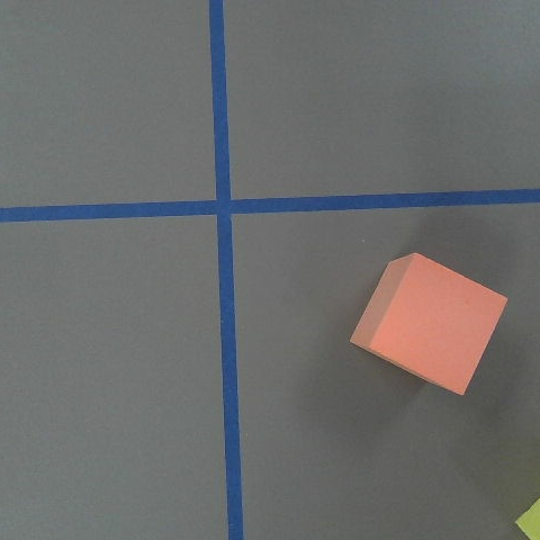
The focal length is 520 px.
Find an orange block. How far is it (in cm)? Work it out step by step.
Location: (429, 320)
Opposite edges: (405, 369), (454, 271)
Span in the image = sqrt((454 - 405)^2 + (369 - 271)^2) = 110 px
True span: about 6.3 cm
Depth = focal length * true span / span in the image = 520 * 6.3 / 110 = 29.8 cm
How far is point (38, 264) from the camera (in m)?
0.358
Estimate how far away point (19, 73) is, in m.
0.366
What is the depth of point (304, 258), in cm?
36.2
